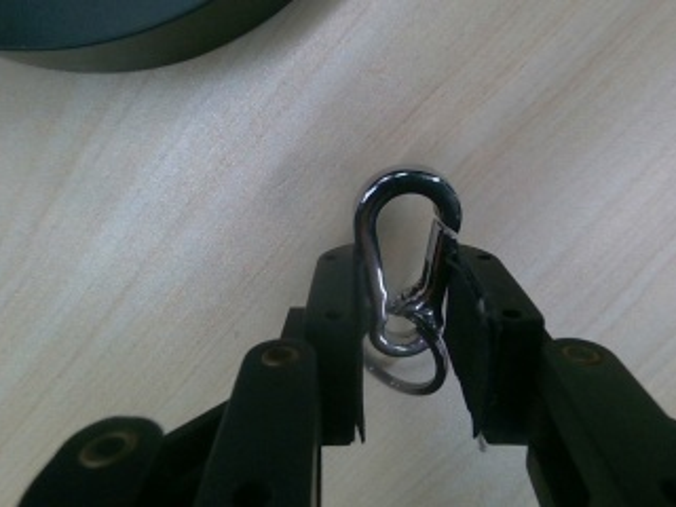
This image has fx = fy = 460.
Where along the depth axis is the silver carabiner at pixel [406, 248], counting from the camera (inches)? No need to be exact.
~4 inches
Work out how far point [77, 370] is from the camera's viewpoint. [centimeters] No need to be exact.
~13 centimeters
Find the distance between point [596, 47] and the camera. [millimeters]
~112 millimeters
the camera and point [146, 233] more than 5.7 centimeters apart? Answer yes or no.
yes
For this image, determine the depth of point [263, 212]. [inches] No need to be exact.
~5 inches
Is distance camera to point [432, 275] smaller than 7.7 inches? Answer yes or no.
yes
